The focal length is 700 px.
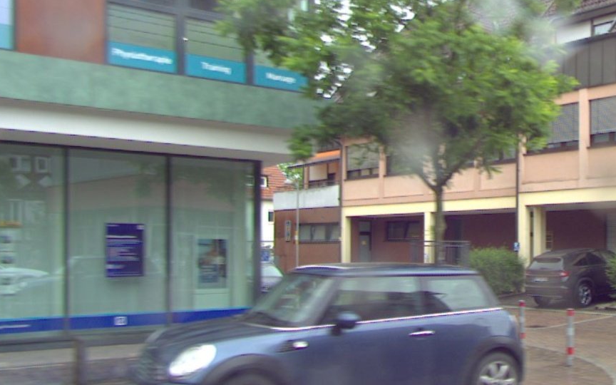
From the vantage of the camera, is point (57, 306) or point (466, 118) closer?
point (466, 118)

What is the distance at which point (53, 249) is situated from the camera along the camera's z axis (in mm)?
11896

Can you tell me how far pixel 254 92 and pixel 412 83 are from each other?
3522mm

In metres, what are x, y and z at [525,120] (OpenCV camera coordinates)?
(2.93, -0.96, 9.25)

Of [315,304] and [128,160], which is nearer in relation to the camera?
[315,304]

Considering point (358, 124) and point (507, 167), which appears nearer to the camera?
point (358, 124)

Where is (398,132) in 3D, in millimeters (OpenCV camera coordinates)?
(1384, -877, 10582)

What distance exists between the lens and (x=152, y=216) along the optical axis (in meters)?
12.7

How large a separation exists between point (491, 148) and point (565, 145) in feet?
52.3

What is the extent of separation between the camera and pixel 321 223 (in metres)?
36.9

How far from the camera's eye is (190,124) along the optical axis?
11.3m

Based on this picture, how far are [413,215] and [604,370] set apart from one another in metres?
26.1

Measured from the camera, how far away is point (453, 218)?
109 ft

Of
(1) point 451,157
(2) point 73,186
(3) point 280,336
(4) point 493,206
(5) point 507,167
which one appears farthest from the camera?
(4) point 493,206

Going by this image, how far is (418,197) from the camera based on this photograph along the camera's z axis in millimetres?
31033

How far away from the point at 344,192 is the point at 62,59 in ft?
83.7

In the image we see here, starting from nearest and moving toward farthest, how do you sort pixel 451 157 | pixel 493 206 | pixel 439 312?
pixel 439 312, pixel 451 157, pixel 493 206

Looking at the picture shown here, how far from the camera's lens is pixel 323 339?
5.81 m

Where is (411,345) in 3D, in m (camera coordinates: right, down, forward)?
(0.92, 1.31, 6.14)

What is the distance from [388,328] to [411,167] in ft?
14.4

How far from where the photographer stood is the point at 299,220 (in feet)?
127

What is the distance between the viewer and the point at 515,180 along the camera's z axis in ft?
82.7

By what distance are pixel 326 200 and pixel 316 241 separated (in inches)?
87.0
